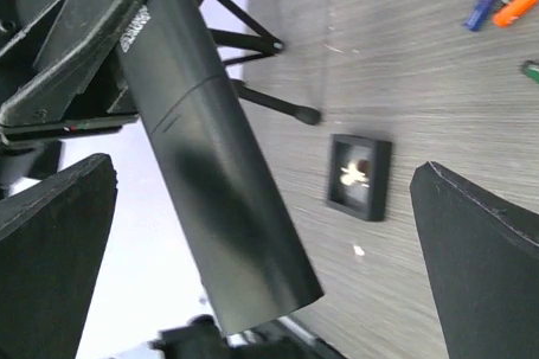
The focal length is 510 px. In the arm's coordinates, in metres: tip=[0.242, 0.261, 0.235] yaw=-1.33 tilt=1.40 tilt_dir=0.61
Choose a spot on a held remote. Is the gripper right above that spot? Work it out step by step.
Held remote: at (206, 126)
Spot straight below the gripper: (262, 173)
Offset right in the picture ≈ 0.010 m, after correcting for the viewing angle (in raw pixels, the point is left of the landing spot)
Offset up in the picture ≈ 0.010 m
Picture right, in the arm's axes = (cos(yaw), sin(yaw)) = (cos(-1.33), sin(-1.33)) = (0.238, -0.971)
Picture up, in the arm's axes = (-sin(yaw), cos(yaw)) = (0.971, 0.238)
Move = offset right * picture right + offset up * picture up = 0.010 * (0.238, -0.971) + 0.010 * (0.971, 0.238) = (0.012, -0.007) m
New position = tip + move = (0.242, 0.261) + (0.012, -0.007) = (0.254, 0.254) m
Distance to move = sqrt(0.012^2 + (-0.007)^2) = 0.014 m
Lined up (within 0.02 m)? 0.014 < 0.02, so yes
